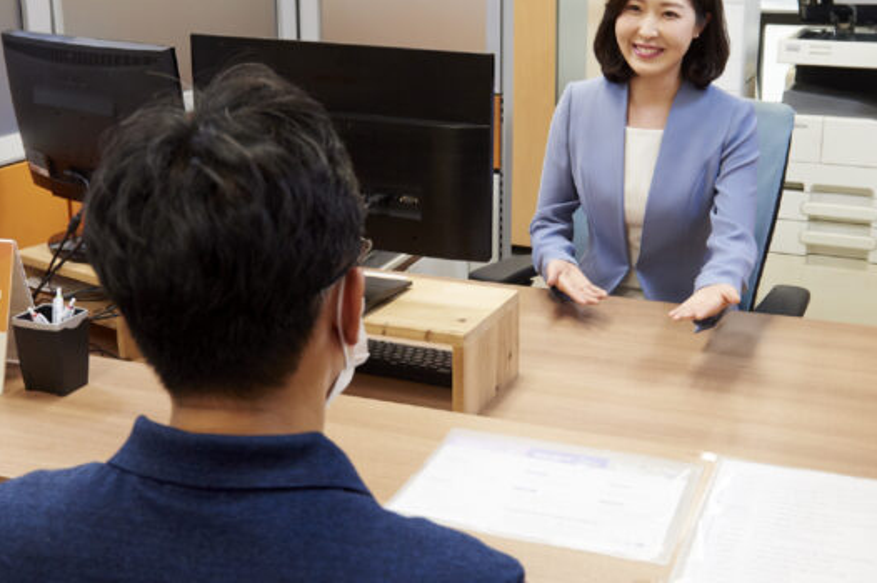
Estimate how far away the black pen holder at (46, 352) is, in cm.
144.7
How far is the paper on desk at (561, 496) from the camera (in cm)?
118.1
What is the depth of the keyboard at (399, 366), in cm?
160.7
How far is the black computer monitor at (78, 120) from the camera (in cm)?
180.6
